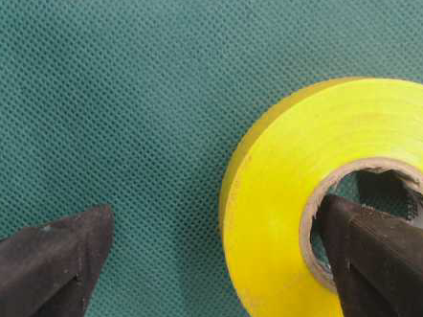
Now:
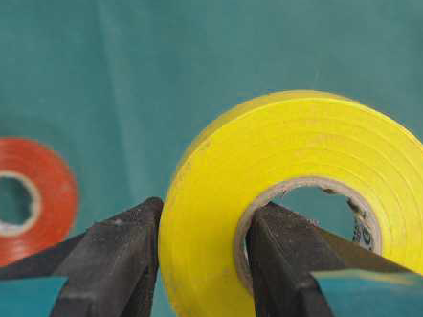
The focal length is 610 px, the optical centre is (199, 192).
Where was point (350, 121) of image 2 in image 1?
moved
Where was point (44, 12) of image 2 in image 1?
out of view
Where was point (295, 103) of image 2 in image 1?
moved
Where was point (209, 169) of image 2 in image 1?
moved
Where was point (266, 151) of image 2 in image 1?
moved
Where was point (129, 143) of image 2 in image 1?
out of view
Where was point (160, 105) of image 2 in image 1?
hidden
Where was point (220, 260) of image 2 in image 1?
moved
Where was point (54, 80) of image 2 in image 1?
out of view
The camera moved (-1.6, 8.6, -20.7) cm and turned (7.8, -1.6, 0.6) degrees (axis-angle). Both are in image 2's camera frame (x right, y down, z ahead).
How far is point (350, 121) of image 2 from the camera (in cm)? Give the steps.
Match in image 1: it moved, so can't triangulate
Depth by eye ≈ 11.5 cm
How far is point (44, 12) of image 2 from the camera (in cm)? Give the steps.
Match in image 1: out of view, so can't triangulate
Depth by eye ≈ 35.7 cm
